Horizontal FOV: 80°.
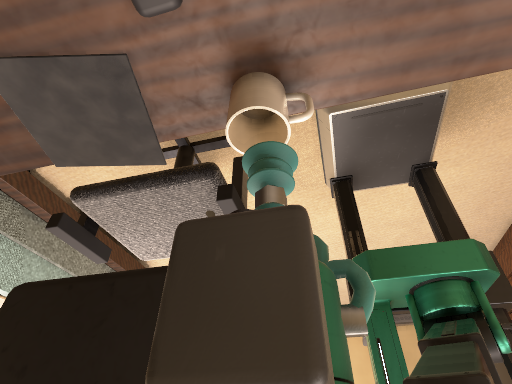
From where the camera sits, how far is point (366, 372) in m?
3.736

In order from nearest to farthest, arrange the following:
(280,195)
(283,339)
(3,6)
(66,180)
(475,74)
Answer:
(283,339) < (280,195) < (3,6) < (475,74) < (66,180)

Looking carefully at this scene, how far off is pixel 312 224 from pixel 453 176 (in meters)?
0.888

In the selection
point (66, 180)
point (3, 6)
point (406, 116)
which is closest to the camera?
point (3, 6)

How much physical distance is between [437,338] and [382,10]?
50.8 centimetres

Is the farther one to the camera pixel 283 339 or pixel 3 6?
pixel 3 6

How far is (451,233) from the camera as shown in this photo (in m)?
1.098

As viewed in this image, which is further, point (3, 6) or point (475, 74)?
point (475, 74)

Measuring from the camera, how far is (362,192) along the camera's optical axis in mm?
1855

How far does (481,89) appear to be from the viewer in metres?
1.311

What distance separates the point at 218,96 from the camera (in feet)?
1.566

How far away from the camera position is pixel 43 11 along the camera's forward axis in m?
0.384

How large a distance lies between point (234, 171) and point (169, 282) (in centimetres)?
102.7

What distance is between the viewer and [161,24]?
395mm

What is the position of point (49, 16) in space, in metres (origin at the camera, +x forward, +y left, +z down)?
(0.389, 0.264, -0.224)

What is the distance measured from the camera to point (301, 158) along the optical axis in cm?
163.6

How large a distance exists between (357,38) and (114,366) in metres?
0.701

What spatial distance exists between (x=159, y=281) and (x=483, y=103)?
153.2 cm

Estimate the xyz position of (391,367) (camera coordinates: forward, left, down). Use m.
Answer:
(0.802, -0.357, 0.462)

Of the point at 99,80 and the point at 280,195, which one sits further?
the point at 99,80

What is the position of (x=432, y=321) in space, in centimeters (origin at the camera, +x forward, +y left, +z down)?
(77.4, -44.9, 32.9)

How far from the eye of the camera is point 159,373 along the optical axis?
52 millimetres

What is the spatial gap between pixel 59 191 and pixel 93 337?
60.38 inches
